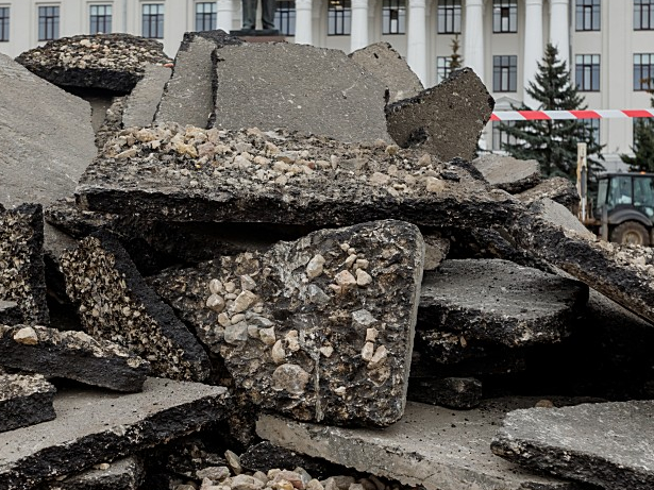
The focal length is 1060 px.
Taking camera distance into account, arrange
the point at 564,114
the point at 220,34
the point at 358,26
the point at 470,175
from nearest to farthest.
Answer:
the point at 470,175, the point at 220,34, the point at 564,114, the point at 358,26

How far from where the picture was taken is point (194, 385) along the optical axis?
12.0ft

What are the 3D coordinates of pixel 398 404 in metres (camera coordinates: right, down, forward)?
(0.24, 0.53, 3.57)

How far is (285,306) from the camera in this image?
3684 mm

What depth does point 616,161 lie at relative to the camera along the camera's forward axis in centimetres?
4267

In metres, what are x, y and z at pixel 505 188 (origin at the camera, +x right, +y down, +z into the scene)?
(0.95, -0.30, 5.80)

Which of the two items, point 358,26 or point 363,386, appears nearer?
point 363,386

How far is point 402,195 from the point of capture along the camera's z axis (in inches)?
155

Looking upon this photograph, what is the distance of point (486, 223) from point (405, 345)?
595 mm

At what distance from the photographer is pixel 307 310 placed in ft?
12.0

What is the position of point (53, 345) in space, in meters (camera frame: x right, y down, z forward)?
(-0.93, 0.34, 3.56)

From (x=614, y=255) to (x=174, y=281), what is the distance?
154 centimetres

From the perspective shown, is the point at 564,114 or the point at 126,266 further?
the point at 564,114

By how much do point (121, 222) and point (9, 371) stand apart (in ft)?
2.91

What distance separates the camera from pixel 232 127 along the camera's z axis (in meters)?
4.99

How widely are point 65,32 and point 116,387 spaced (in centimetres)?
4485

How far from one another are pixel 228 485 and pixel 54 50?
3708mm

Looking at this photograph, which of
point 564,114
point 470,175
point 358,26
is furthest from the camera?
point 358,26

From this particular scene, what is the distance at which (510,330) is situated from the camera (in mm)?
3790

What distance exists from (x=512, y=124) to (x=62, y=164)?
30.0 m

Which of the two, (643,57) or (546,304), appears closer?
(546,304)

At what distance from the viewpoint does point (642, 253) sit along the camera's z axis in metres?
3.67

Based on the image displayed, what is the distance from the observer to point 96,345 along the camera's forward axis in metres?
3.62
